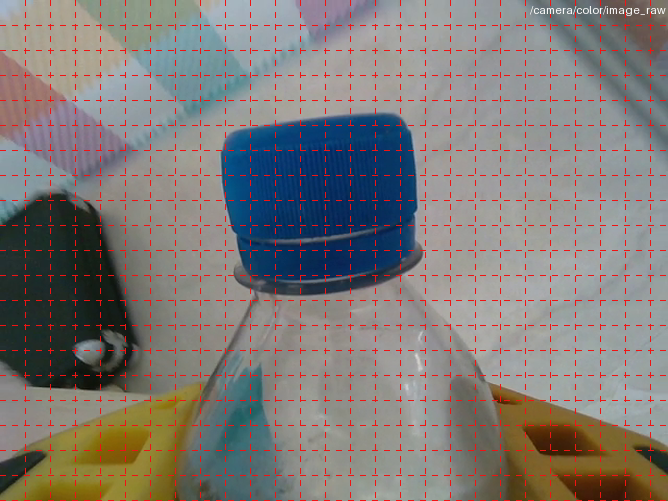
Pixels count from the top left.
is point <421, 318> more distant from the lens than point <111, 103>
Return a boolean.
false
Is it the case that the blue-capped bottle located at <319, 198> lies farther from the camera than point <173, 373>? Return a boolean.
false
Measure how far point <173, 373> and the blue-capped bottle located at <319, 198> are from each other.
~37.9 cm
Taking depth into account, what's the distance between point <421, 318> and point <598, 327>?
~28.6 cm
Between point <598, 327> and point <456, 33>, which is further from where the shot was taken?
point <456, 33>
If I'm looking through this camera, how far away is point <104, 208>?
~48.1 cm
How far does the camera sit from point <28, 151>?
~47.6 cm
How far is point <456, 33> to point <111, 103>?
~38.0 cm
